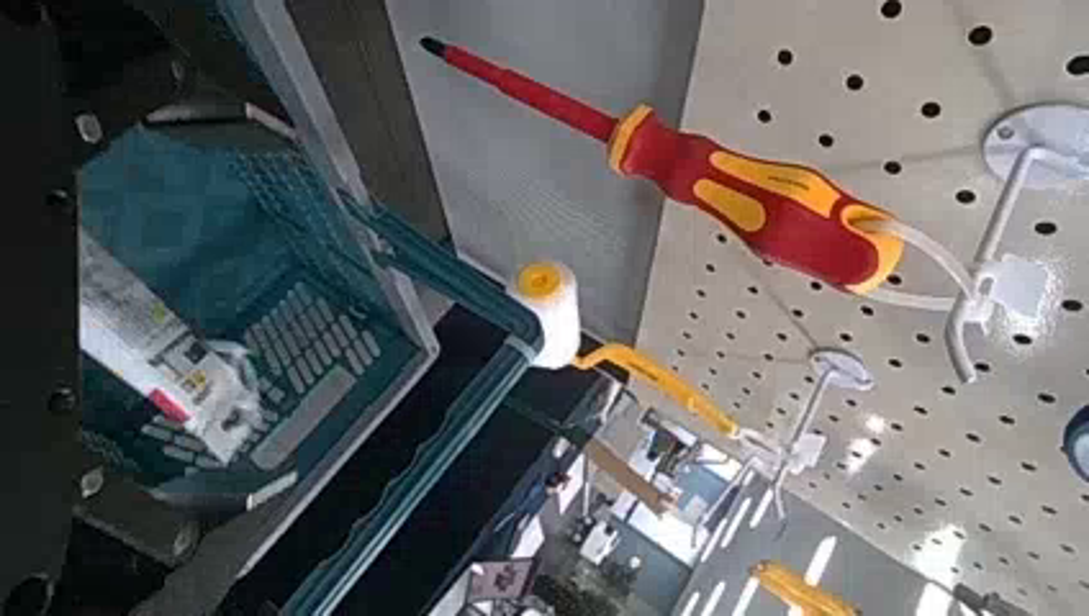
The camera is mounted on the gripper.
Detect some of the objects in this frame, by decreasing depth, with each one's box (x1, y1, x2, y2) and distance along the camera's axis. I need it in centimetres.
- yellow handled tool: [570, 344, 740, 439], 35.3 cm
- metal pegboard hook: [773, 349, 873, 518], 34.1 cm
- white tape roll: [509, 262, 580, 370], 32.8 cm
- metal pegboard hook: [945, 105, 1089, 382], 19.1 cm
- red yellow screwdriver: [421, 38, 904, 293], 17.1 cm

